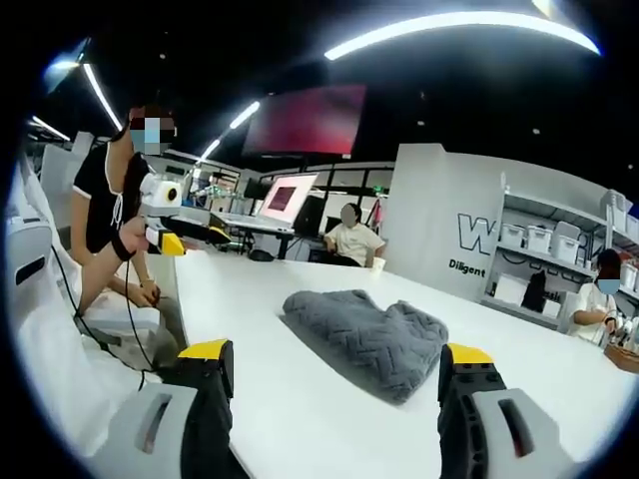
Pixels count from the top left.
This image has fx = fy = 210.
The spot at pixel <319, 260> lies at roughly 2.51 m from the camera.
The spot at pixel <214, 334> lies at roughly 0.23 m from the camera.
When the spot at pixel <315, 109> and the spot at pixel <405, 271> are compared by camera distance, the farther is the spot at pixel <405, 271>.
